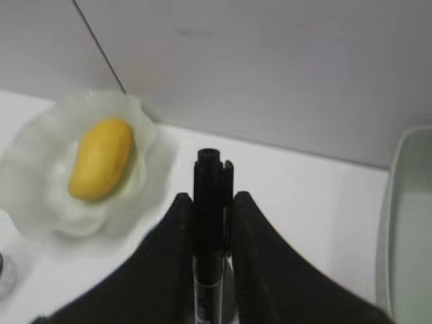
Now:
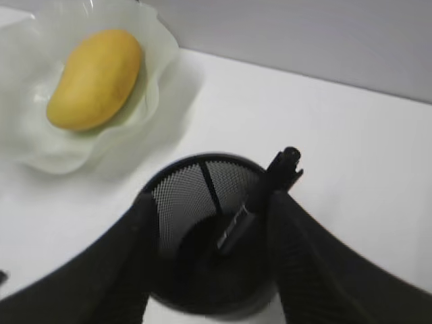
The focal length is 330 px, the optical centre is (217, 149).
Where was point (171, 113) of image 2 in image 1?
[156, 180]
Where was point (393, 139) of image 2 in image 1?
[307, 188]
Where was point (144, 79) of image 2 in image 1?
[136, 156]
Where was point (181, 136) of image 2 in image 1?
[164, 197]
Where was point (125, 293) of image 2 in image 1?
on the gripper
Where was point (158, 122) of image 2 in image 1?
[147, 188]
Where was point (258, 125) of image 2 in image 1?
hidden
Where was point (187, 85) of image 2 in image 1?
[167, 158]
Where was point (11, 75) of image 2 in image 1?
[37, 161]
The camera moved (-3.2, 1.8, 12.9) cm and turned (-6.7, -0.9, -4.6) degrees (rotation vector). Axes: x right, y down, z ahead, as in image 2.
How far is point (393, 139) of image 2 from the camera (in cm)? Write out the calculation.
Match in image 1: (307, 188)
Lens distortion: small
Corrected for the turn = (307, 188) rotated by (6.7, 0.9, 4.6) degrees = (310, 157)
Shift in x = 310 - 393 = -83 px
Pixels from centre = 310 - 217 = 93 px
Depth = (focal length * move right - pixels from centre * move ahead) / shift = (330 * (-3.2) - 93 * 12.9) / (-83) = (-1056 - 1199.7) / (-83) = -2255.7 / (-83) = 27.2 cm
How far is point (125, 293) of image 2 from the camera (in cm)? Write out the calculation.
Match in image 1: it moves with the camera, so can't triangulate
Depth: about 8.1 cm
